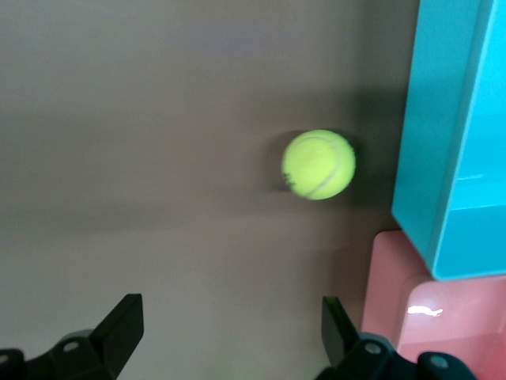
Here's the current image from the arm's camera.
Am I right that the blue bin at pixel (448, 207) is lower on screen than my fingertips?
No.
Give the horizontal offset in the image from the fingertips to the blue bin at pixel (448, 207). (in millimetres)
About 168 millimetres right, I think.
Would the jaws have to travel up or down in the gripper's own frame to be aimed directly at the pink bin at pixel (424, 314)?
You'd move down.
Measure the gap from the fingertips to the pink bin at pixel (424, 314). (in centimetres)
39.5 centimetres in a straight line.
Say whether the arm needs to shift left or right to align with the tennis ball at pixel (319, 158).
I'm going with right.
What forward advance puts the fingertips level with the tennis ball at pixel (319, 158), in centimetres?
12.4 centimetres forward.
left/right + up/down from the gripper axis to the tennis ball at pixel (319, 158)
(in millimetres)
Go 70 millimetres right and 75 millimetres up.
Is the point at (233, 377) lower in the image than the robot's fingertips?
Yes.
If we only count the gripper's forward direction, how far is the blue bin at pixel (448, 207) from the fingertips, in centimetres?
Roughly 8.5 centimetres ahead of the tips.
